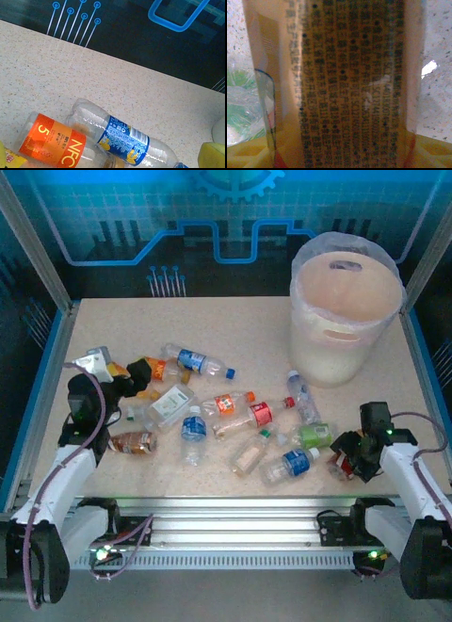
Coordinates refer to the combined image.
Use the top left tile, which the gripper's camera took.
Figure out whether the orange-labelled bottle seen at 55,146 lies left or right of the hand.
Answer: left
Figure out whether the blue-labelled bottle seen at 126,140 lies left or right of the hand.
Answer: right
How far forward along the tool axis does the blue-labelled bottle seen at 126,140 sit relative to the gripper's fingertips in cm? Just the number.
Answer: 16.6
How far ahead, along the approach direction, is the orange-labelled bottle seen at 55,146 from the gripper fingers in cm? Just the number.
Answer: 11.8
